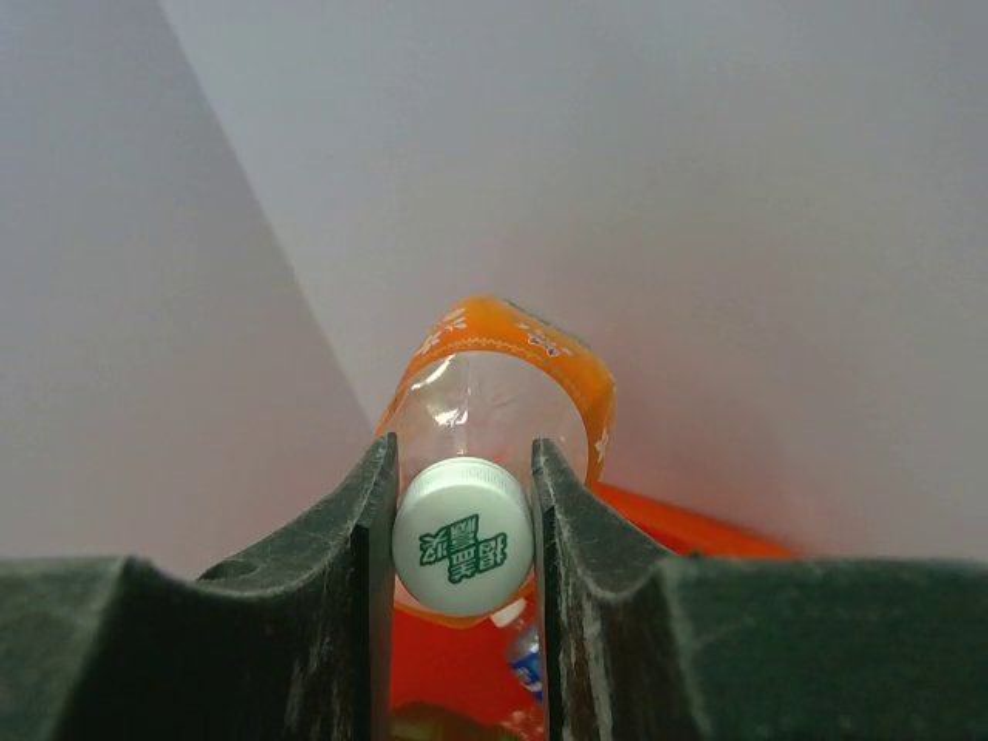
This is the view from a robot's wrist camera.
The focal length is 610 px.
The horizontal offset in the image from the tool tip to the blue label near <527, 667> is 2.8 centimetres to the right.
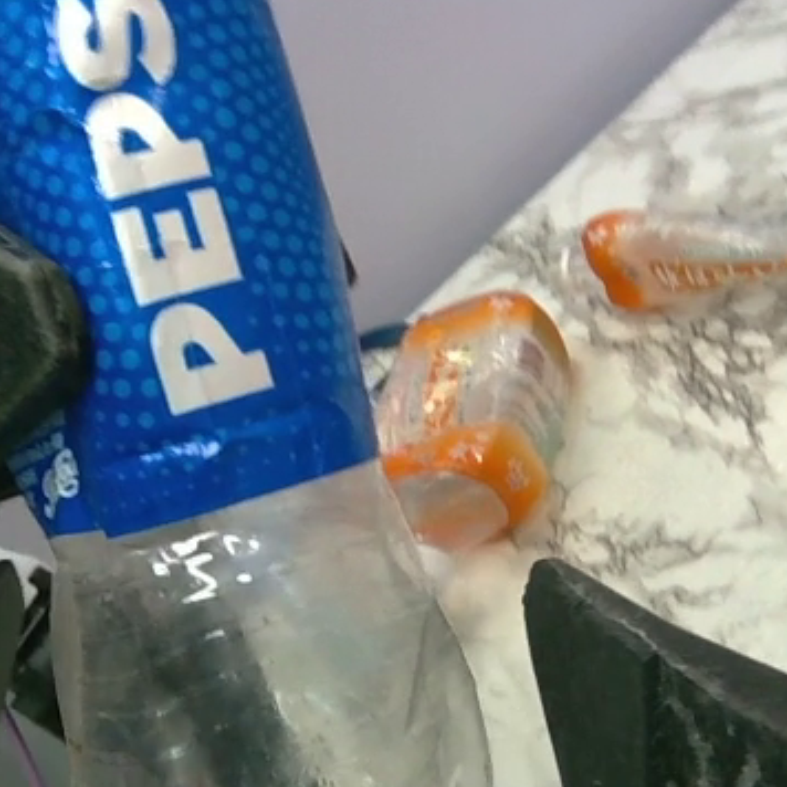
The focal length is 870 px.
The horizontal offset in the image from the tool tip to the bottle near <277, 728> is 0.2 centimetres to the right.
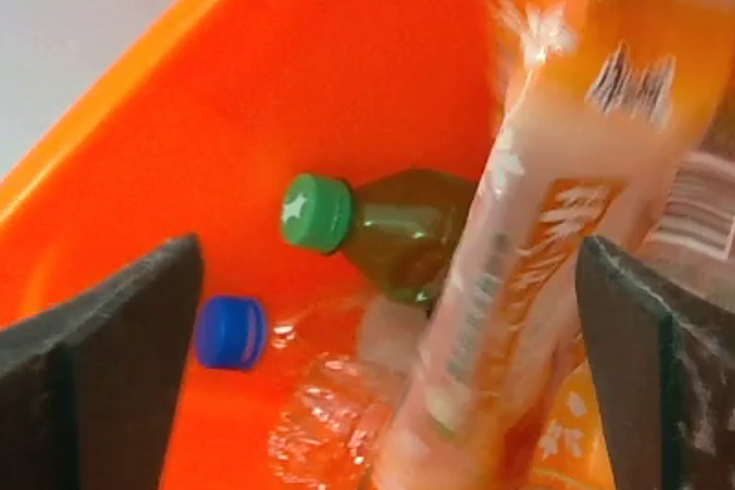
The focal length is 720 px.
The horizontal offset in the image from the tool tip to the bin near <324, 50> is 3.0 centimetres to the left.
